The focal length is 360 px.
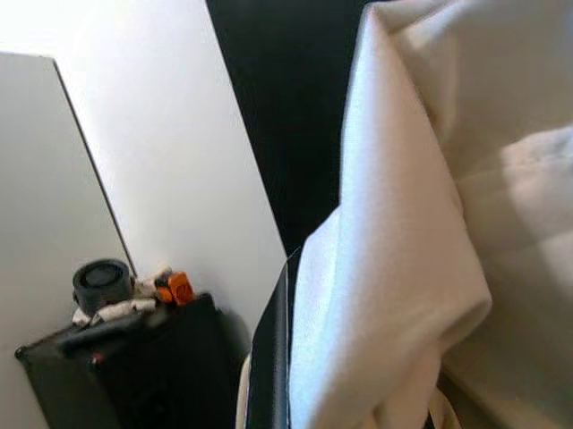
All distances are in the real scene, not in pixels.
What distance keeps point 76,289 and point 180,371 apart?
1.162 ft

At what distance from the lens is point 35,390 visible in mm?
1047

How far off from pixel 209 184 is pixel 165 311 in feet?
1.158

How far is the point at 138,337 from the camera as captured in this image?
0.835 meters

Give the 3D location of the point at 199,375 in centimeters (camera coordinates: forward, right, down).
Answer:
(91.2, -22.3, 42.3)

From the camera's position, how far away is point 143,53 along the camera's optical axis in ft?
3.023

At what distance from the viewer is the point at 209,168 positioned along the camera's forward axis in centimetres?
86.9

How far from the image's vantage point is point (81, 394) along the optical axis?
850mm

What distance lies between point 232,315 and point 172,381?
21.1 centimetres

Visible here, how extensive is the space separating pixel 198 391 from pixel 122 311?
0.283 metres

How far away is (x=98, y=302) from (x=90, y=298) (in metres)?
0.024

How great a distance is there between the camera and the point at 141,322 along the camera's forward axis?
0.877 meters

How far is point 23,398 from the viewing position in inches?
39.11

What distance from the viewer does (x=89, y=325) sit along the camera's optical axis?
92.8cm

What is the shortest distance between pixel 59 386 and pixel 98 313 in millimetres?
200

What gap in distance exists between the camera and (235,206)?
0.849 m

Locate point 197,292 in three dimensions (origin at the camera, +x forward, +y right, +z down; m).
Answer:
(1.051, -0.261, 0.243)

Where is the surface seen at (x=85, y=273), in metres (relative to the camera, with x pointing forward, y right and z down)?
(0.992, -0.557, 0.177)
